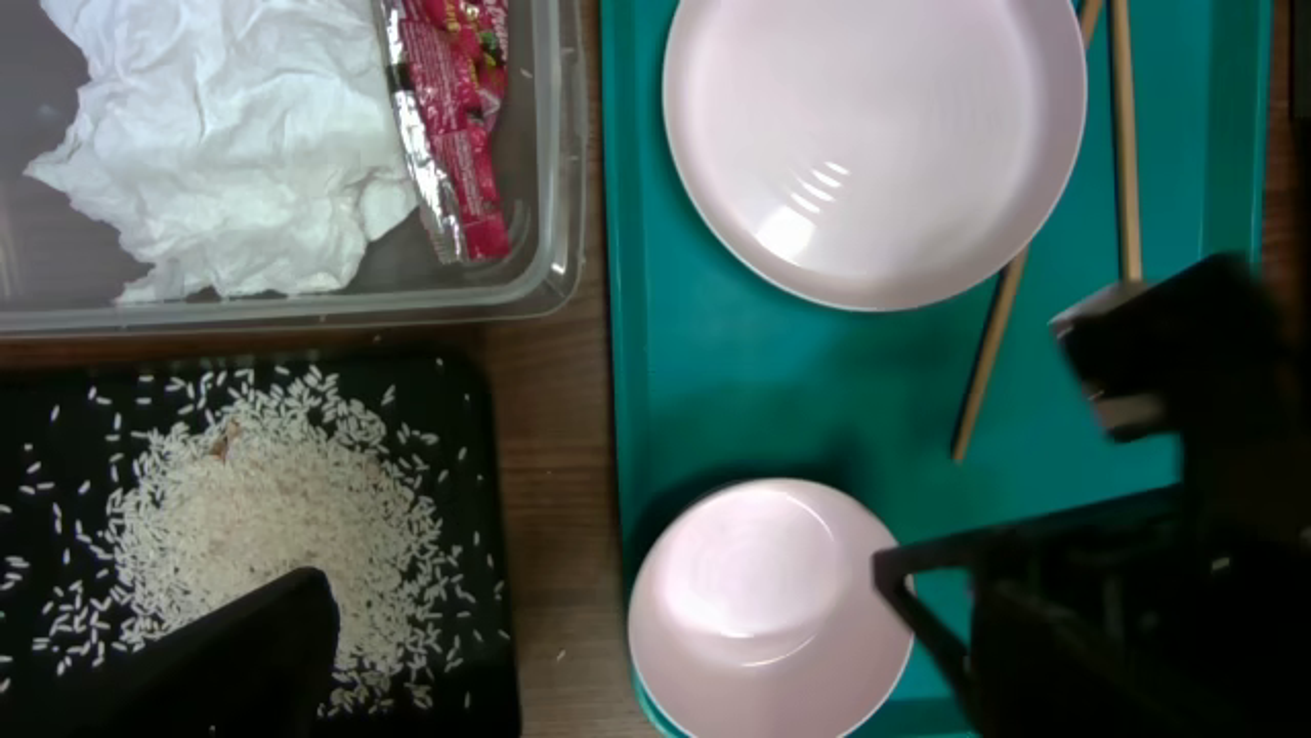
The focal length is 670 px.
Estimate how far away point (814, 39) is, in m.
0.296
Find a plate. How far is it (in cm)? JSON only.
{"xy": [875, 115], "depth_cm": 30.1}
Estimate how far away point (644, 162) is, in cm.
29.9
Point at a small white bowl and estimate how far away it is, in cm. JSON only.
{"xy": [767, 634], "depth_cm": 31.8}
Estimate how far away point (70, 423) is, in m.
0.292
